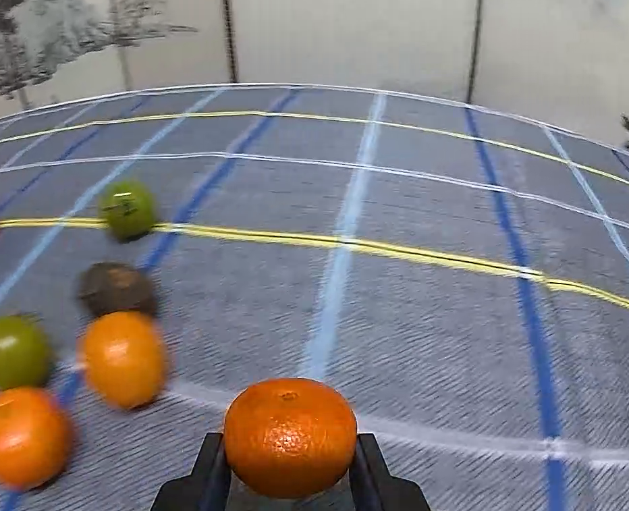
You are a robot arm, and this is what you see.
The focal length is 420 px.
Which of the two, the spot at column 158, row 96 or the spot at column 110, row 396, is further from the camera? The spot at column 158, row 96.
Which of the two, the spot at column 304, row 252 or the spot at column 261, row 356, is further from the camera? The spot at column 304, row 252.
Which of the two, the spot at column 345, row 153 or the spot at column 283, row 387, is further from the camera? The spot at column 345, row 153.
Calculate the distance from the spot at column 588, row 183 to the spot at column 110, row 396. 41.6 cm.
Estimate, in the real 3D scene, the distance from the spot at column 261, row 356 to the spot at column 158, row 96. 48.4 cm.
Can you tell how far the spot at column 588, row 183 is from the camera? 33.6 cm.
